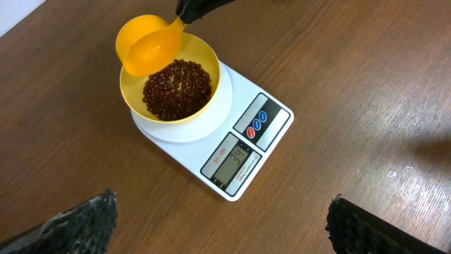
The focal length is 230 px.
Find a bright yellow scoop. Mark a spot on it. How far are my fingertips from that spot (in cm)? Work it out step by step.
Where the fingertips would meet: at (223, 208), depth ≈ 9.5 cm
Bright yellow scoop: at (148, 39), depth ≈ 22.8 cm
Ahead = object depth − fingertip depth = 22.8 − 9.5 = 13.3 cm
Right of the fingertips ≈ -7.7 cm
Down from the fingertips ≈ -12.1 cm
Straight-line distance = √(ahead² + right² + down²) = √(13.3² + (-7.7)² + (-12.1)²) = 19.6 cm
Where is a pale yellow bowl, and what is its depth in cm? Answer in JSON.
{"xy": [196, 51], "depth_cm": 30.2}
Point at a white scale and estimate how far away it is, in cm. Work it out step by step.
Location: (223, 144)
Edge pixels: (179, 162), (243, 77)
Apparent size = √((243 − 179)² + (162 − 77)²) = 106 px
True size ≈ 15.1 cm
Depth = focal length × true size / apparent size = 230 × 15.1 / 106 = 32.8 cm
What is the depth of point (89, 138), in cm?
33.8
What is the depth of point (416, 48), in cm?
37.3
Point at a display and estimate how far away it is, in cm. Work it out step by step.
Location: (237, 157)
Edge pixels: (220, 180), (243, 149)
Apparent size = √((243 − 220)² + (180 − 149)²) = 39 px
True size ≈ 5.1 cm
Depth = focal length × true size / apparent size = 230 × 5.1 / 39 = 30.1 cm
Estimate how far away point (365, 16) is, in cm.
39.3
